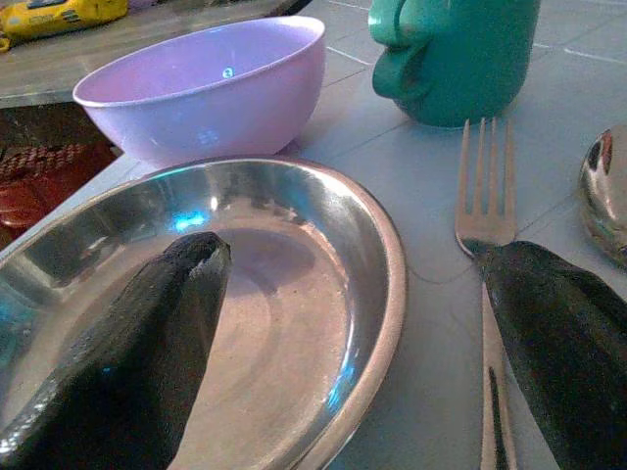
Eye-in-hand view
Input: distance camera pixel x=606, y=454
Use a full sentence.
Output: Pixel x=606, y=454 is at a depth of 6.1 cm.
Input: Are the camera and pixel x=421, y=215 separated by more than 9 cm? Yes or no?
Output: yes
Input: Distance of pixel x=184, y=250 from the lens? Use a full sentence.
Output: Along the camera's viewing axis, pixel x=184, y=250 is 8.6 cm out.
